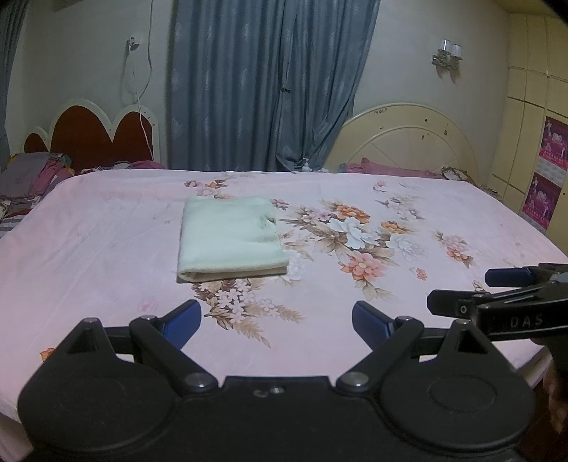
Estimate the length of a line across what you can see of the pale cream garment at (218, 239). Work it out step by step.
True size ≈ 18.3 cm
Opposite edges: (179, 239), (279, 239)
Apparent size = 279 − 179 = 100 px
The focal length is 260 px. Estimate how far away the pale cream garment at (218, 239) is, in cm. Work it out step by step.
Depth = focal length × true size / apparent size = 260 × 18.3 / 100 = 47.6 cm
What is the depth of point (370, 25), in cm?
138.1
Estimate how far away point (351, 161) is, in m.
1.977
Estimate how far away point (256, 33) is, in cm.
137.6
